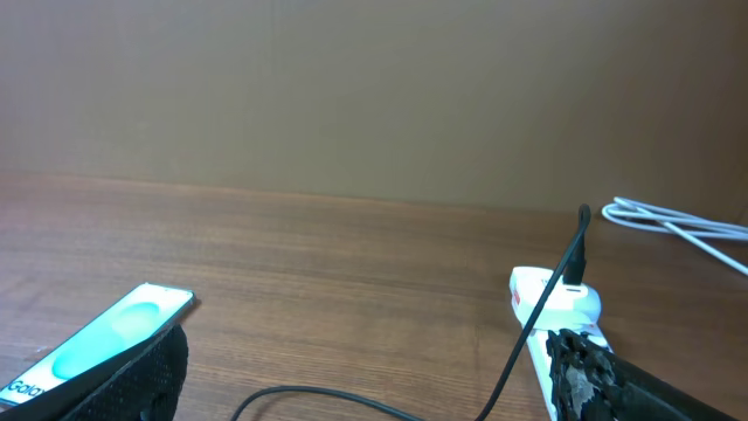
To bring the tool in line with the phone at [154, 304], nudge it left.
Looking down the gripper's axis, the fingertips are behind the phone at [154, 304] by twenty-two centimetres.
